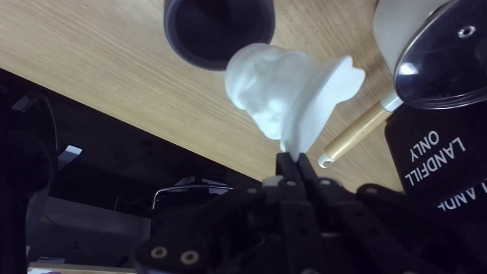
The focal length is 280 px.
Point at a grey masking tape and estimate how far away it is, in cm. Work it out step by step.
Location: (207, 64)
Edge pixels: (166, 35), (272, 35)
Apparent span = 272 - 166 = 106 px
Actual span ~ 8.8 cm
Distance = focal length * actual span / apparent span = 280 * 8.8 / 106 = 23.2 cm
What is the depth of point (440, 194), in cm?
35.4
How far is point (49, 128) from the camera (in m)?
1.05
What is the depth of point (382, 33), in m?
0.30
